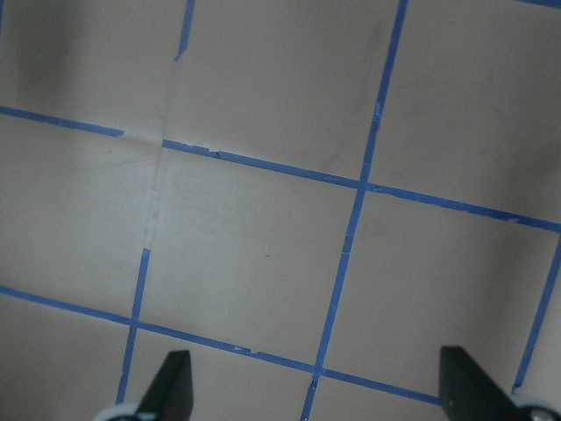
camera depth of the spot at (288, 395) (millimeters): 525
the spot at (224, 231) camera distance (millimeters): 510
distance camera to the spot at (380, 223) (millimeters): 489
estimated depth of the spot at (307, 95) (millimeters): 481
